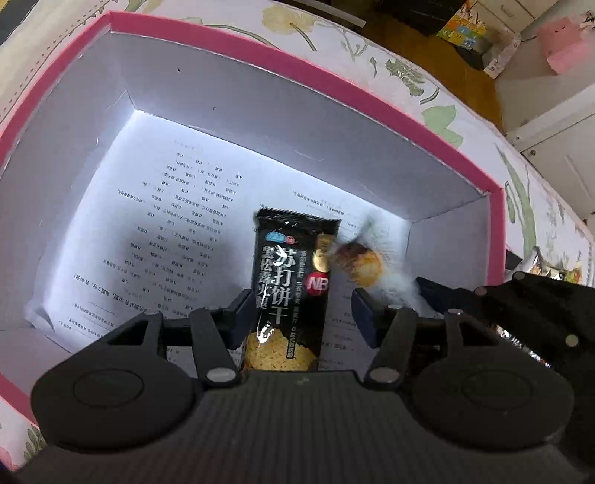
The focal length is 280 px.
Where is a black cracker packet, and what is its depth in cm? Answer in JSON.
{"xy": [292, 269], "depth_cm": 19.3}
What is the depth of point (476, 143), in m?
0.309
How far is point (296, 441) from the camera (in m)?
0.040
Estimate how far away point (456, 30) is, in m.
1.026
